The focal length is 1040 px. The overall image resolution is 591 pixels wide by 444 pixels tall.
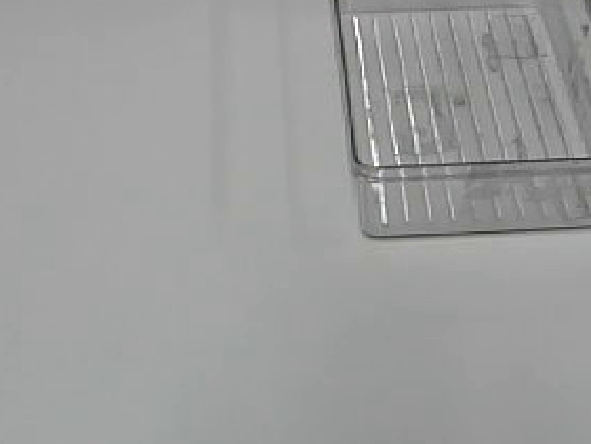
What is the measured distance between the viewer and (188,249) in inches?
18.91

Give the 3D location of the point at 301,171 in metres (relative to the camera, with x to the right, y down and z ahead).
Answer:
(0.003, -0.025, 0.514)

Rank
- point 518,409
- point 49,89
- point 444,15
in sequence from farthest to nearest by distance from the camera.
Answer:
point 444,15
point 49,89
point 518,409

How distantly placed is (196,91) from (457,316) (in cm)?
19.6

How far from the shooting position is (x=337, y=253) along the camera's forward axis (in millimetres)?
477

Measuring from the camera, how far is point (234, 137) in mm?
531

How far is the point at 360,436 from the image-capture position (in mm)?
410

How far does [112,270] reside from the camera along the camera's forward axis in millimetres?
472

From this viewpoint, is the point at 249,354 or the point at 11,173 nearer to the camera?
the point at 249,354

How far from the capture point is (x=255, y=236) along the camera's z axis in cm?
48.5

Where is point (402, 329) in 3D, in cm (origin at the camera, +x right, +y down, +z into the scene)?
(4.7, 4.7, 44.6)

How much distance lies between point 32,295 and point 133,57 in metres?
0.17

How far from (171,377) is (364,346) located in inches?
3.24

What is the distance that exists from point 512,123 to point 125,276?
0.21 metres

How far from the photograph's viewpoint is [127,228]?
489 mm

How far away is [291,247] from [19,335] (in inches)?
4.91

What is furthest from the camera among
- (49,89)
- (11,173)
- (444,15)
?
(444,15)

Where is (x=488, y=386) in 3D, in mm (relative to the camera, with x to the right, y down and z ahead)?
(80, 68, 425)

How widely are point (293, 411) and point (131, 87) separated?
220 mm

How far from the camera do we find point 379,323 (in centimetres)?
44.9

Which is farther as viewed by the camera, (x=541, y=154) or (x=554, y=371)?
(x=541, y=154)

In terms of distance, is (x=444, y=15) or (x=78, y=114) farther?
(x=444, y=15)

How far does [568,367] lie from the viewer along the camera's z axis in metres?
0.43
